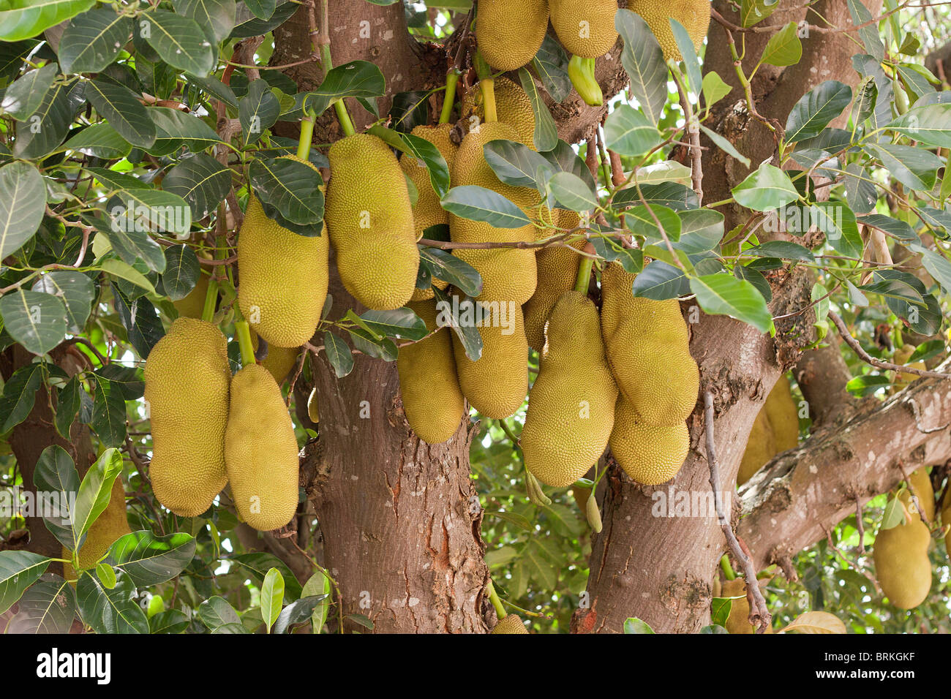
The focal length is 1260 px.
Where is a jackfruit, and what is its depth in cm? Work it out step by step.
Pixel: (189, 414)
Endpoints: (186, 515), (190, 318)
Size in pixels = sqrt((190 - 186)^2 + (515 - 318)^2) = 197 px
Physical size ≈ 34.8 cm
Depth = focal length * physical size / size in pixels = 1260 * 34.8 / 197 = 222.6 cm
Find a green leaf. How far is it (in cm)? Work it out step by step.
Pixel: (484, 206)
Endpoints: (445, 195), (531, 221)
Size in pixels = sqrt((531 - 445)^2 + (221 - 195)^2) = 90 px
Physical size ≈ 14.7 cm
Depth = focal length * physical size / size in pixels = 1260 * 14.7 / 90 = 205.8 cm
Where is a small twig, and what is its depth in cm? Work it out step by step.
Pixel: (732, 539)
Endpoints: (704, 393), (761, 632)
Size in pixels = sqrt((761 - 704)^2 + (632 - 393)^2) = 246 px
Physical size ≈ 45.5 cm
Depth = focal length * physical size / size in pixels = 1260 * 45.5 / 246 = 233.0 cm
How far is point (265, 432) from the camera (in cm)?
216.8
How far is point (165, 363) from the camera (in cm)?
223.2
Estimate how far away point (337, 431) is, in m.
2.606
